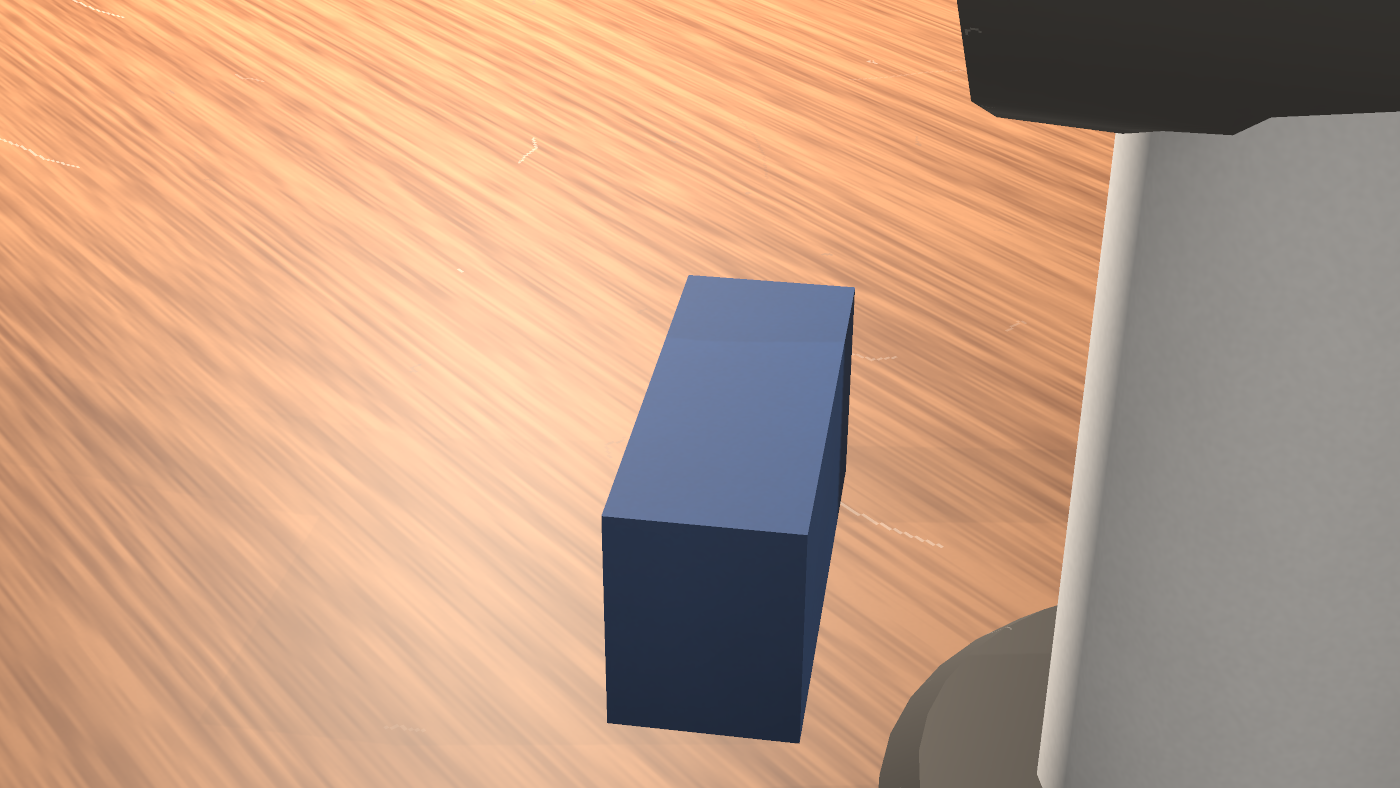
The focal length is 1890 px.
Between the point at (52, 285) and the block located at (729, 511), the distance is 19 centimeters.
Between the point at (241, 708) and the point at (1236, 486), the distance is 15 centimeters.
Between the point at (1121, 91) and the point at (1025, 606), the distance is 15 centimeters.
Between the point at (1339, 468) and the point at (279, 114), the distance is 34 centimeters.
The camera depth at the block located at (729, 511) is 24 centimeters.
Looking through the camera, the point at (1339, 468) is about 15 centimeters away.
The camera depth at the point at (279, 114) is 45 centimeters.
In the depth comparison of the point at (1236, 486) and the point at (1025, 606), the closer one is the point at (1236, 486).
